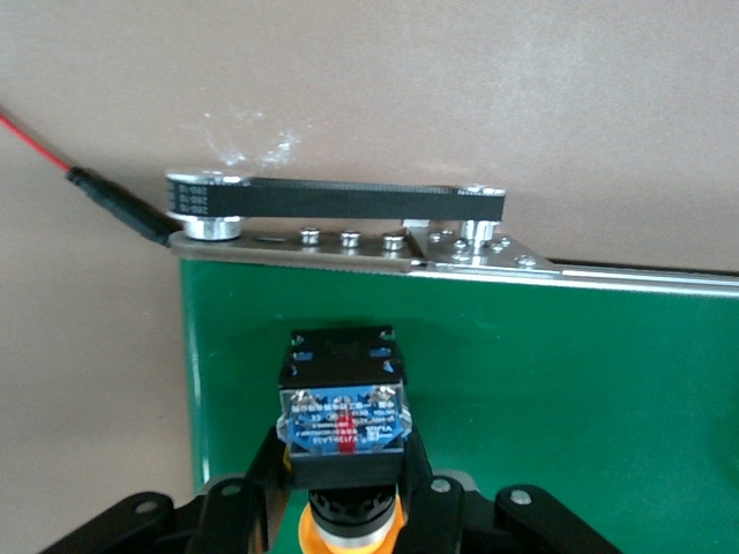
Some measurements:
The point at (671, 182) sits two hundred seventeen millimetres from the camera.
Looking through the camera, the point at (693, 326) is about one hundred sixty-six millimetres away.
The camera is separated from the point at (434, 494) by one hundred twelve millimetres.
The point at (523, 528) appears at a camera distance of ninety-eight millimetres.
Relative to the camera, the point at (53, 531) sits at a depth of two hundred sixty-three millimetres.
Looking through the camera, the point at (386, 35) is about one hundred eighty-nine millimetres away.
